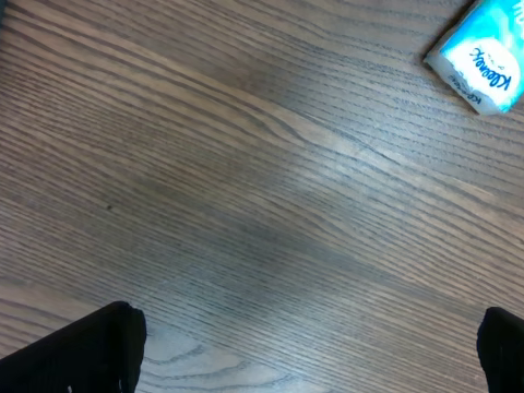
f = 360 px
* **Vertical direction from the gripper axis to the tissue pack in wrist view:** up
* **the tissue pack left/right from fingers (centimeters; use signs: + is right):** 10
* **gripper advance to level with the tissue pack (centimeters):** 13
